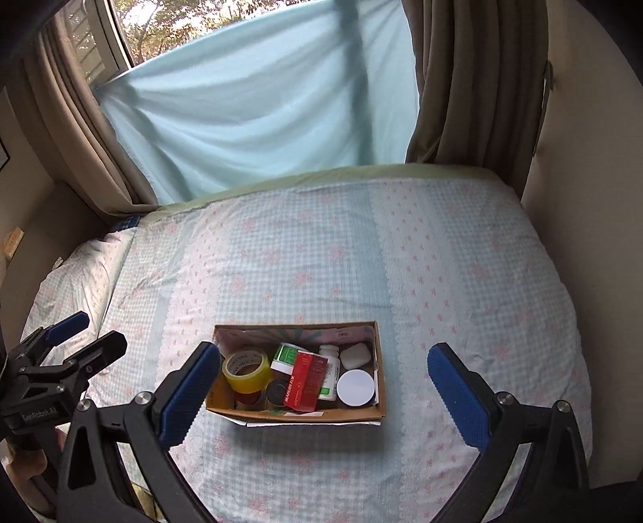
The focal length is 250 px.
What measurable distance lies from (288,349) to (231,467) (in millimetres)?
298

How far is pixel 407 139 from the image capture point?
2.885 feet

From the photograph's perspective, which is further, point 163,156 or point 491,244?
point 163,156

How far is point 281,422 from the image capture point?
0.348 m

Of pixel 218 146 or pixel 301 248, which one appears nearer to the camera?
pixel 301 248

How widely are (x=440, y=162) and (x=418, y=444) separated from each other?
0.852 m

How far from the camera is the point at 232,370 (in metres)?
0.454

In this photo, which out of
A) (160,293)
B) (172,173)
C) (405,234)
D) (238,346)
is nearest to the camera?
(238,346)

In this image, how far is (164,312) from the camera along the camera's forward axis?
0.613m

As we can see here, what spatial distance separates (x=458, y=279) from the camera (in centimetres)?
51.3

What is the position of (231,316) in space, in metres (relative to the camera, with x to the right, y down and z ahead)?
(-0.218, 0.100, 0.569)

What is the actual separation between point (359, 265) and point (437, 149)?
53.5 cm

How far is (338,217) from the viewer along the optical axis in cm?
67.1

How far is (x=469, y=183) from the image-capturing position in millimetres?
650

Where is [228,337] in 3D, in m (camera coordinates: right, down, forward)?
(-0.193, 0.129, 0.479)

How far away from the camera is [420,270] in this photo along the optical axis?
0.544 m

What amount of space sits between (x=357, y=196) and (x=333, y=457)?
0.665 m
